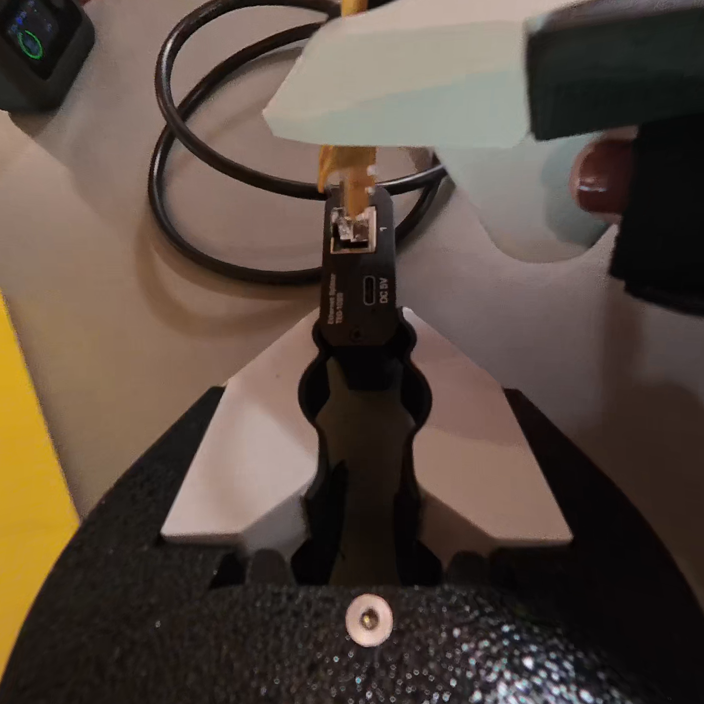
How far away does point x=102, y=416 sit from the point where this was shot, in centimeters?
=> around 16.9 cm
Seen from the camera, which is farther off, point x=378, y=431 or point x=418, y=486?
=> point x=378, y=431
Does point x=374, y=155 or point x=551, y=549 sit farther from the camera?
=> point x=374, y=155
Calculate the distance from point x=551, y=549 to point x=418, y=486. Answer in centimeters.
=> around 2.3 cm
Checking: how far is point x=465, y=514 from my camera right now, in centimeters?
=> around 6.6 cm
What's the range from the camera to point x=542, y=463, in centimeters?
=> around 7.5 cm
